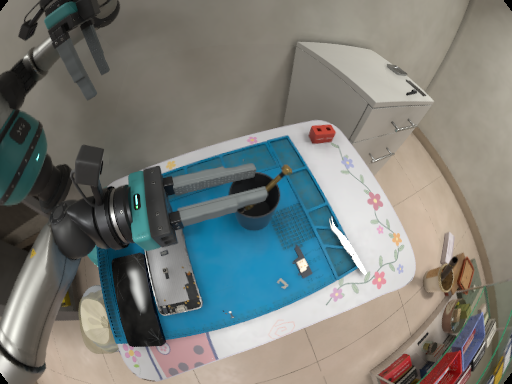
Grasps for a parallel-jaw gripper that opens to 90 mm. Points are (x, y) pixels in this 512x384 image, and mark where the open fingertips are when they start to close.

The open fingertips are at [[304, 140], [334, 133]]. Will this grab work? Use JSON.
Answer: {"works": true}

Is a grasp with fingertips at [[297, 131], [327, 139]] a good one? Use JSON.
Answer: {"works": false, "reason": "finger_hits_object"}

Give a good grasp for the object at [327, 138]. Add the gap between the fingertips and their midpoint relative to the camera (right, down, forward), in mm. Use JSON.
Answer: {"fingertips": [[304, 138], [336, 135]], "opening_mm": 83, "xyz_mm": [146, -124, 395]}

